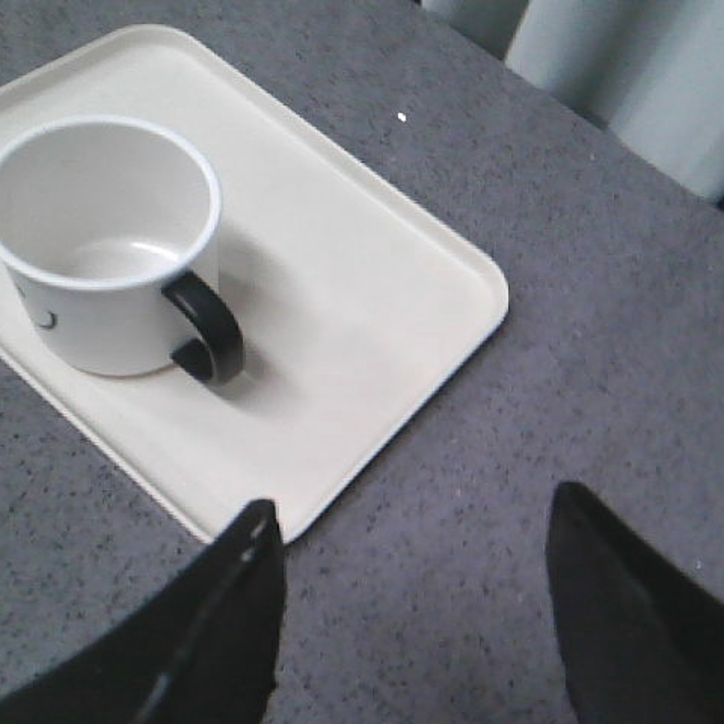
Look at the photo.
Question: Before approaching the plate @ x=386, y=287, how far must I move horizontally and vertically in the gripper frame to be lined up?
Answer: Left: 0.018 m, then down: 0.045 m

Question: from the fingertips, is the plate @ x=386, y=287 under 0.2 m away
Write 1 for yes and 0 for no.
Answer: 0

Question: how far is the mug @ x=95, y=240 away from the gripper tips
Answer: Approximately 0.323 m

